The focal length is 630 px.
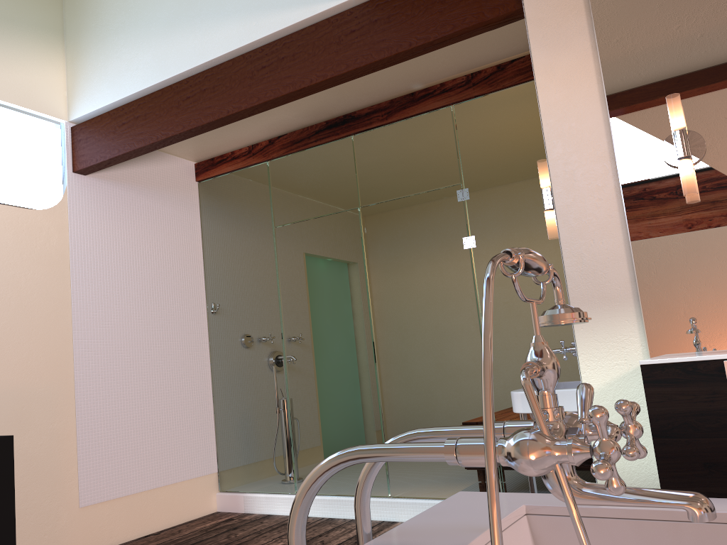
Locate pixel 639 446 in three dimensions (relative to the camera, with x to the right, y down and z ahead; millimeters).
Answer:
(328, 178, 749)

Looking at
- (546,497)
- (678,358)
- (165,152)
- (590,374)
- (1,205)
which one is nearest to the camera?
(546,497)

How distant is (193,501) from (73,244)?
184 cm

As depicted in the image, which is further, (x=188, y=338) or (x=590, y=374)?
(x=188, y=338)

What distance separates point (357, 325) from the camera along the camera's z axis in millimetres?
3875

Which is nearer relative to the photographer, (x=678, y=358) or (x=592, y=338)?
(x=678, y=358)

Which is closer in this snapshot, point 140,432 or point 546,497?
point 546,497

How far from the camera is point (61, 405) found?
3480 millimetres

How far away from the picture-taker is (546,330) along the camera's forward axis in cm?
328

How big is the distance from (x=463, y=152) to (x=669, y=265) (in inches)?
69.8

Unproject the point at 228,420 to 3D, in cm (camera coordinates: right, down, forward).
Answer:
(-94, 85, 438)

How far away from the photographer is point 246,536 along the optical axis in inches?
142

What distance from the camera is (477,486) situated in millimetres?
3448

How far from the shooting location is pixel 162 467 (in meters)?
4.02

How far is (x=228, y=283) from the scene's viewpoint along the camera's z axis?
175 inches

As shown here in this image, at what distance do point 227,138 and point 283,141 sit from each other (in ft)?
1.27

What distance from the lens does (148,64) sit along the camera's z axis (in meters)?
3.49

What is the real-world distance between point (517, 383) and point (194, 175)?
281 centimetres

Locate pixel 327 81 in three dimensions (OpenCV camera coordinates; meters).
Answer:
(-0.16, -0.99, 2.89)

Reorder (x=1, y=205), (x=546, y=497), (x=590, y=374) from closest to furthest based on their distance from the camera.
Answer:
(x=546, y=497) → (x=590, y=374) → (x=1, y=205)

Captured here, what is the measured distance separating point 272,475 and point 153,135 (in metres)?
2.25

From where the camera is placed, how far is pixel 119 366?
383 centimetres

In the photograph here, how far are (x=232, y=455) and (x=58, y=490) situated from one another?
47.3 inches
